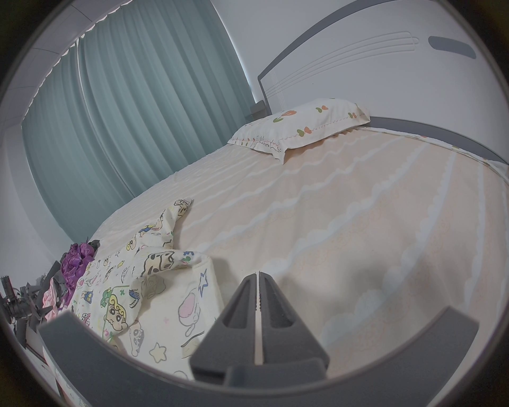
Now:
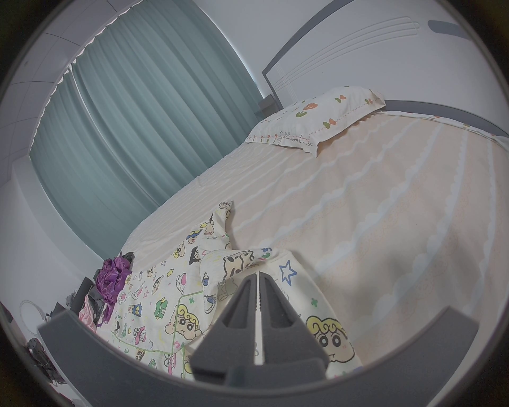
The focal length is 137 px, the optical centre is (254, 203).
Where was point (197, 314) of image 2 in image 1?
[125, 306]
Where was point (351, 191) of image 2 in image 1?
[304, 202]
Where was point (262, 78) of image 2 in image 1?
[256, 83]
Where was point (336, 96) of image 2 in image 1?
[317, 106]
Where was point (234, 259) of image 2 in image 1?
[155, 257]
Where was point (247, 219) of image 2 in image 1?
[197, 220]
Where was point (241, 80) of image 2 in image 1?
[236, 82]
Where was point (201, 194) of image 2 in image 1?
[172, 189]
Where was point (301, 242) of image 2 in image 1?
[234, 251]
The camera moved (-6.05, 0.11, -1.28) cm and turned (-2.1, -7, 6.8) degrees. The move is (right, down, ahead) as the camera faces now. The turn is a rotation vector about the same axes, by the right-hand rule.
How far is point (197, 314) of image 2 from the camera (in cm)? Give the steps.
Same point in image 1: (125, 306)
Lens distortion: too large to triangulate
Depth by eye: about 14.3 cm
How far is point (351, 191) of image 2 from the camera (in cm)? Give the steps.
Same point in image 1: (304, 202)
Lens distortion: too large to triangulate
Depth by eye: about 18.2 cm
